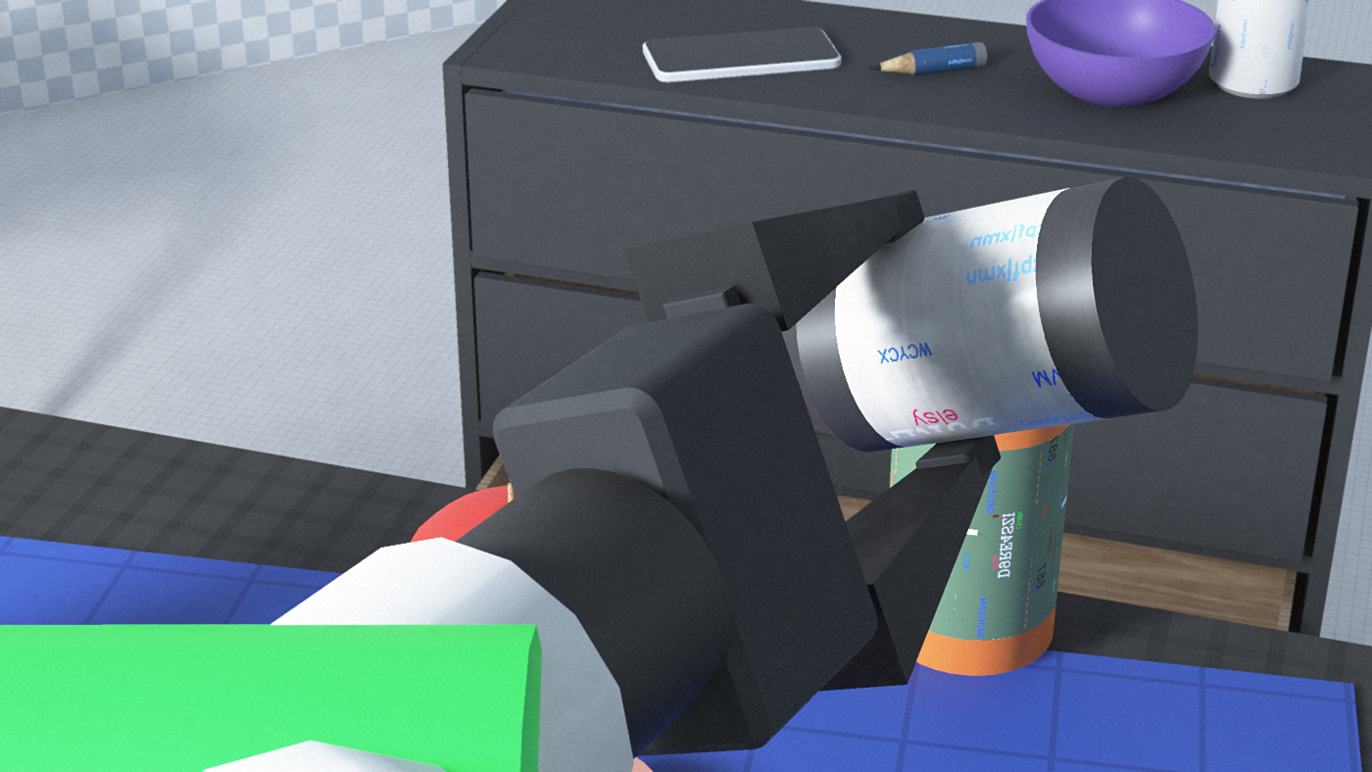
The distance from the camera to the bottle @ (1005, 322) comes out to 0.578 metres.
The vector from the bottle @ (1005, 322) to the surface at (1074, 584) has a length of 1.459 metres.
Weighing the surface at (1074, 584) against the surface at (663, 405) for camera distance, the nearer is the surface at (663, 405).
Measured from the camera, the closer of the surface at (685, 722) and the surface at (1012, 628) is the surface at (685, 722).
Of the surface at (1060, 579) and the surface at (1238, 689), the shallower in depth is the surface at (1238, 689).
